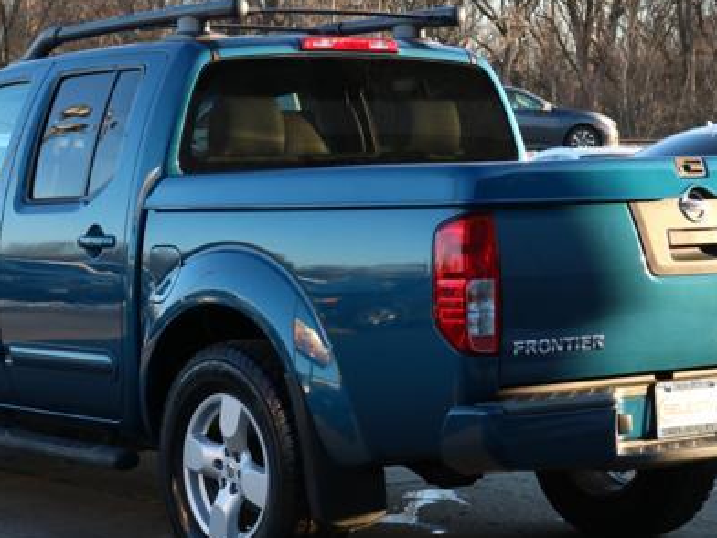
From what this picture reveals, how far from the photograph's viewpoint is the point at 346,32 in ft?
25.5

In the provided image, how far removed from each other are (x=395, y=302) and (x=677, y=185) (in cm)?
93

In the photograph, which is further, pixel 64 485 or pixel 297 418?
pixel 64 485

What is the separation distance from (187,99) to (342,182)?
1191 mm

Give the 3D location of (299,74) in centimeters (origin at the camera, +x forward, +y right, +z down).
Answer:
(691, -23, -75)

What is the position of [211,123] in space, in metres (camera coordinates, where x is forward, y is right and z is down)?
(6.63, -0.54, -0.54)

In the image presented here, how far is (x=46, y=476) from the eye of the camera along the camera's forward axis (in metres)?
8.37

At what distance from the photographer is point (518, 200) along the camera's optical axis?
5167 millimetres

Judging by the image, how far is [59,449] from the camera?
677 centimetres

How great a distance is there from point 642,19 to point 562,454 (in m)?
52.8

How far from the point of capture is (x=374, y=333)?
540 centimetres

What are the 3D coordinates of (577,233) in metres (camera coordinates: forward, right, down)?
(5.27, 0.64, -0.10)

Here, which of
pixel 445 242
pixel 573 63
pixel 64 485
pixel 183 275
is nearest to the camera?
pixel 445 242

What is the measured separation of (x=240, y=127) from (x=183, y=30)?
1.56 ft

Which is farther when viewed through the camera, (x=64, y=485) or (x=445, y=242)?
(x=64, y=485)

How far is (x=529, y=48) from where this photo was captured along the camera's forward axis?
56.4m

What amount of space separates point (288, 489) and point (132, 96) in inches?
71.6

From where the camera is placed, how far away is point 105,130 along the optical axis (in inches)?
269

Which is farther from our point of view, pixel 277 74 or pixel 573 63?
pixel 573 63

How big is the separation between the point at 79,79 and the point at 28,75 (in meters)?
0.40

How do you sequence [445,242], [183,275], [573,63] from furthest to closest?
[573,63] > [183,275] > [445,242]

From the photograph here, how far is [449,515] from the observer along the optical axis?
740 cm

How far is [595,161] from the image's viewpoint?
5.44m
